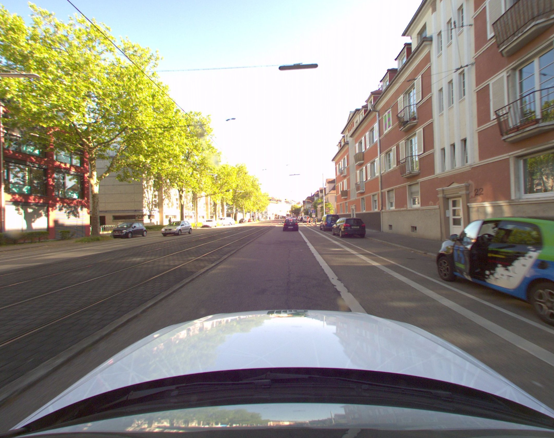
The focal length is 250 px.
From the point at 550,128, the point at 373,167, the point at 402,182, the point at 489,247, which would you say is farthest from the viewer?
the point at 373,167

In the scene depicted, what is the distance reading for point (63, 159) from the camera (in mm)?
23850

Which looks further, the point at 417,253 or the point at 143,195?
the point at 143,195

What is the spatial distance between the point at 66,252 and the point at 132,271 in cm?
957

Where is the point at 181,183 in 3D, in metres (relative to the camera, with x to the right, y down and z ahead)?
(-13.38, -5.00, 35.81)

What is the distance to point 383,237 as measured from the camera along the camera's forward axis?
1684cm

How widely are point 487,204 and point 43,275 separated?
15.1 meters

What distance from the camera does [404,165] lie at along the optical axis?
17.2m

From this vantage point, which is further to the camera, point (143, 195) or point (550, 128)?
point (143, 195)

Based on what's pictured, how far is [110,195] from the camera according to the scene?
3597cm

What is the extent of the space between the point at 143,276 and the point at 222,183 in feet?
162

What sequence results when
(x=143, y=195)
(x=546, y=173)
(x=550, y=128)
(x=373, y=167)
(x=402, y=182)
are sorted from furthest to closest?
(x=143, y=195), (x=373, y=167), (x=402, y=182), (x=546, y=173), (x=550, y=128)

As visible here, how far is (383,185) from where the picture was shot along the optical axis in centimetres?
2126

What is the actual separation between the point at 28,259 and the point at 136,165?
13993mm

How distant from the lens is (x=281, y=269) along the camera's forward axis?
746cm

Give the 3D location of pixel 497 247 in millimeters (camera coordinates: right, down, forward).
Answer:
(3927, 499, 4359)

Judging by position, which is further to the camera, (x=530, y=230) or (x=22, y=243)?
(x=22, y=243)

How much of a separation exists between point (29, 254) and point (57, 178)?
1788cm

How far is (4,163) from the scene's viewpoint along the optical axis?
61.5ft

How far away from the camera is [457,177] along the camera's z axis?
11.7 metres

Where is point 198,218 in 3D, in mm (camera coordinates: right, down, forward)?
(-16973, -56, 55325)

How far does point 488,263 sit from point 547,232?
41.2 inches

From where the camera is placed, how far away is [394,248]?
39.7ft
